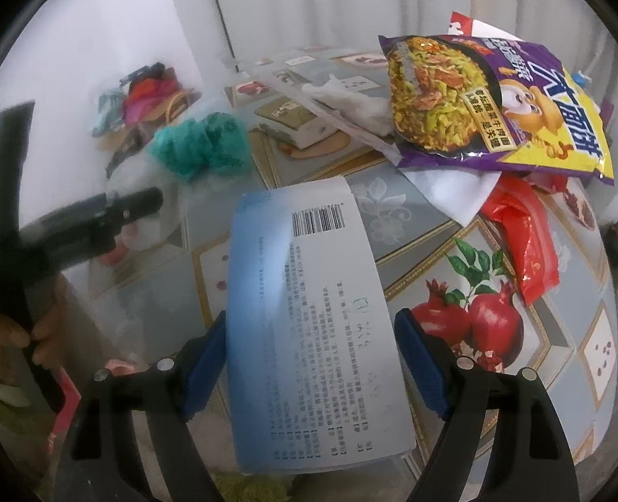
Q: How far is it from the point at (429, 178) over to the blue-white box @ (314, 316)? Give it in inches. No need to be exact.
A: Roughly 6 in in a straight line.
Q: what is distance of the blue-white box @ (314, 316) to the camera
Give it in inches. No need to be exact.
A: The depth is 4 in.
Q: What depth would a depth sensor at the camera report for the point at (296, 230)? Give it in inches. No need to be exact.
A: Looks like 5 in.
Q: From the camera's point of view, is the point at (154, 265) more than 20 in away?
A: no
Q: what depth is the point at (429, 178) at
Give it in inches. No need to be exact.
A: I'd estimate 7 in.
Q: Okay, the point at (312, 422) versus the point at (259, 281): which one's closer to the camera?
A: The point at (312, 422) is closer.
